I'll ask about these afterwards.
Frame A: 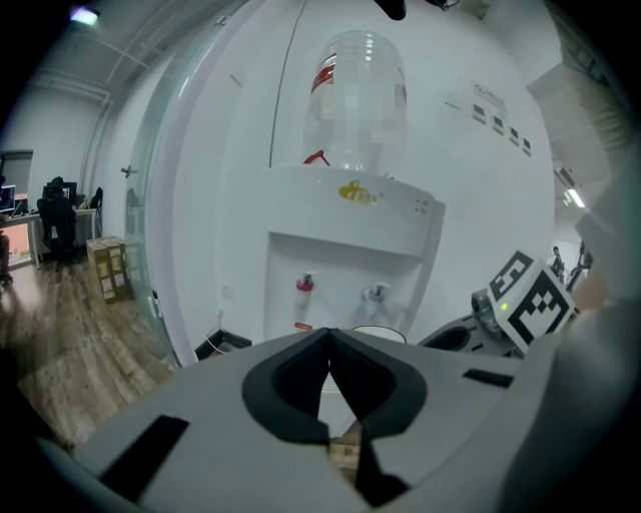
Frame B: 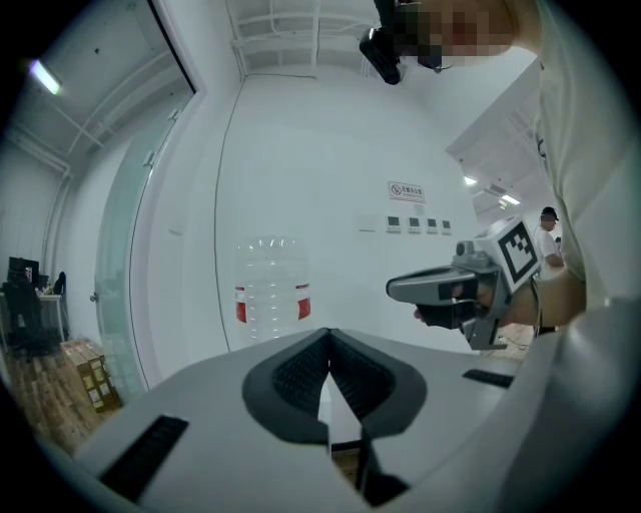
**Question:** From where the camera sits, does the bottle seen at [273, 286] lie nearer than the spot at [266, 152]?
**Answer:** Yes.

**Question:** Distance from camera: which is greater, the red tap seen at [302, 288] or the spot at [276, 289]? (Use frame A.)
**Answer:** The spot at [276, 289].

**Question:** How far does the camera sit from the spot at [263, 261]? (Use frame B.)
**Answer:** About 0.399 meters.

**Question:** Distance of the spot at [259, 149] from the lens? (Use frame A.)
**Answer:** About 0.518 meters.

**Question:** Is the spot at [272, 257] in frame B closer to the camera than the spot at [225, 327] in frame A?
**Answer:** Yes.

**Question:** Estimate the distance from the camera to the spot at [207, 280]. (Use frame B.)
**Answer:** About 0.644 meters.

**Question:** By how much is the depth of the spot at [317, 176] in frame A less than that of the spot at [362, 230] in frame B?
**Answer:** 0.555 meters.

